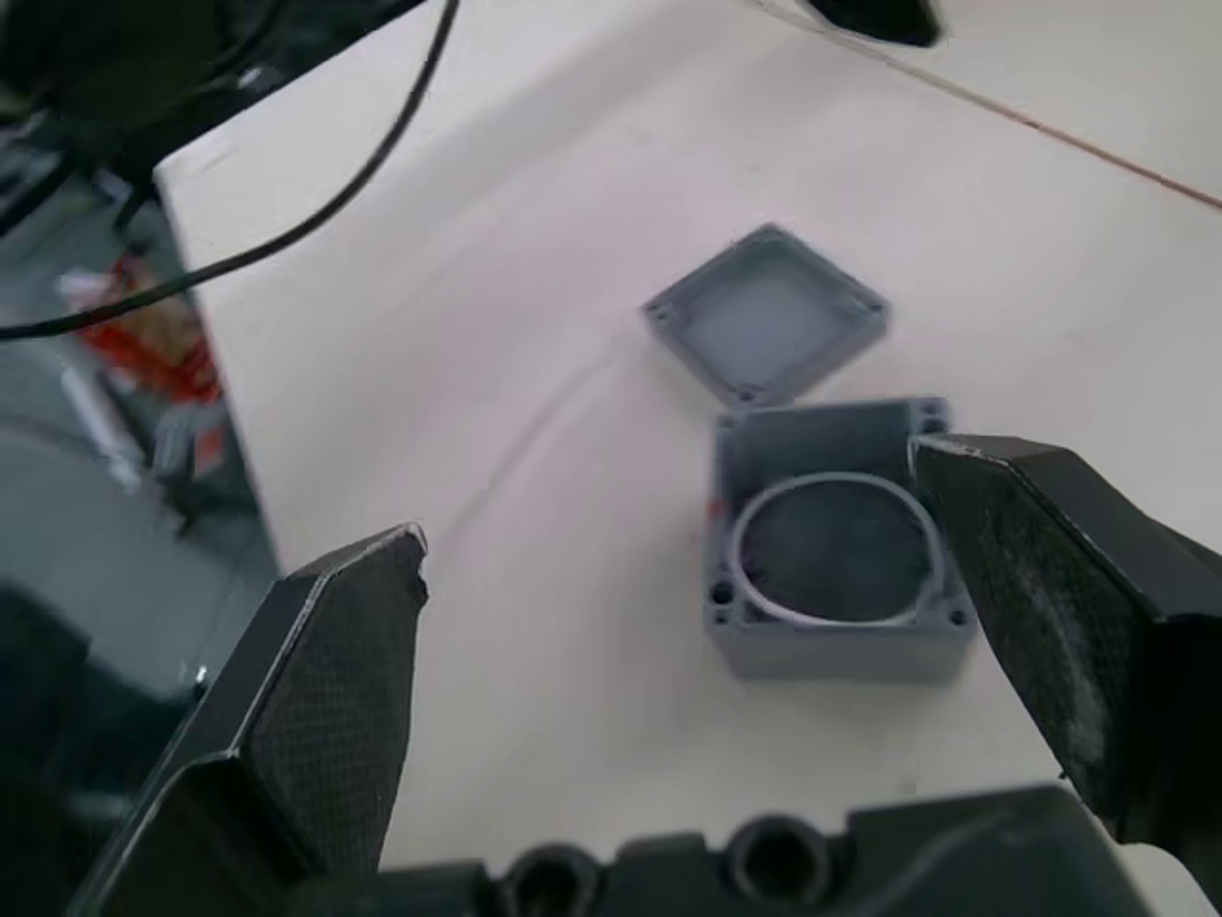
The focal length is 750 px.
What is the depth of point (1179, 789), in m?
0.062
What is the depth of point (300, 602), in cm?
7.5
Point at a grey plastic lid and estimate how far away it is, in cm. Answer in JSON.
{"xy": [766, 319], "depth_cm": 30.4}
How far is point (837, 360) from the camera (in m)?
0.284
